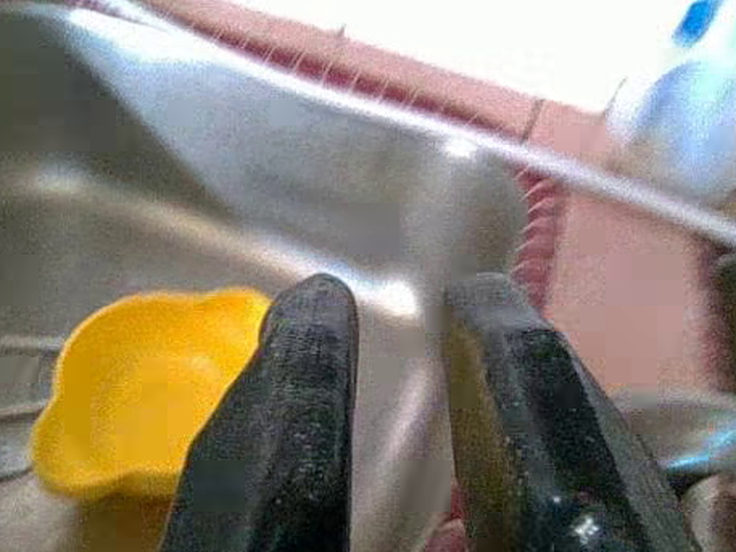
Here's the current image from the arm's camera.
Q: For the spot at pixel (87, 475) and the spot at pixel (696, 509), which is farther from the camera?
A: the spot at pixel (87, 475)
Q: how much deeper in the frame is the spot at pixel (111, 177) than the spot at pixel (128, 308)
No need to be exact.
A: around 0.13m
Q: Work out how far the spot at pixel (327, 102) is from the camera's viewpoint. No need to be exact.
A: around 0.38m
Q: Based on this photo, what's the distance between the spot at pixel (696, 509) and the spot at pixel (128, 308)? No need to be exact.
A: around 0.27m
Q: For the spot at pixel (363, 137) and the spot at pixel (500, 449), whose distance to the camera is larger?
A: the spot at pixel (363, 137)
